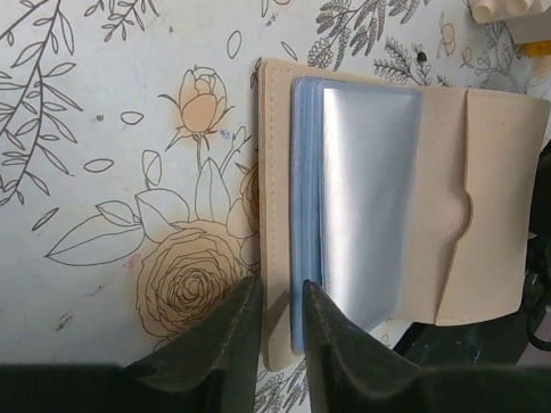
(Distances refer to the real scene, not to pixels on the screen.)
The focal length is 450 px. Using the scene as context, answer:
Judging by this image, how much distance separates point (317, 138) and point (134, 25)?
66 millimetres

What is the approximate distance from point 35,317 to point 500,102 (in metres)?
0.187

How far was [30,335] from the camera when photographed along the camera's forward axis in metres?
0.113

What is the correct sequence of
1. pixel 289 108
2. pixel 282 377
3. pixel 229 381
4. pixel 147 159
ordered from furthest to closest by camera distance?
pixel 282 377 → pixel 289 108 → pixel 147 159 → pixel 229 381

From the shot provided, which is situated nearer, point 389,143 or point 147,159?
point 147,159

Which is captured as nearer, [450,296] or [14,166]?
[14,166]

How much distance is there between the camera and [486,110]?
18.5 cm

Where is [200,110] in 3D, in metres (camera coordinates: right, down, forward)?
(-0.022, -0.028, 0.134)

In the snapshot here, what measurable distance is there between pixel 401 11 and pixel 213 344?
157 mm

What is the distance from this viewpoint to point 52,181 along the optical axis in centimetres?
11.1

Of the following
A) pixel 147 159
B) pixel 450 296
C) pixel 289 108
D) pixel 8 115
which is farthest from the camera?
pixel 450 296

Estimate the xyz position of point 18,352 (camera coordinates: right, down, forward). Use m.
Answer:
(-0.065, 0.037, 0.111)

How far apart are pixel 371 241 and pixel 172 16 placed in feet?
0.354

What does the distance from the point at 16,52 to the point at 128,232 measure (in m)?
0.050

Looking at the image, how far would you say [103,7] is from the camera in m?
0.113

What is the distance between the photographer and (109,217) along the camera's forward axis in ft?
0.399

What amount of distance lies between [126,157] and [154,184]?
11 mm

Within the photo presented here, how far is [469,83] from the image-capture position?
0.224 metres

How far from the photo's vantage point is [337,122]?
157mm

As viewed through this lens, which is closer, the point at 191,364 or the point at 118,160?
the point at 191,364

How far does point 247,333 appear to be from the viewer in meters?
0.105

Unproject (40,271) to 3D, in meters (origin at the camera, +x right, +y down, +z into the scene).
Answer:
(-0.059, 0.016, 0.112)

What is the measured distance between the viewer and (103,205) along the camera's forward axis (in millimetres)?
120
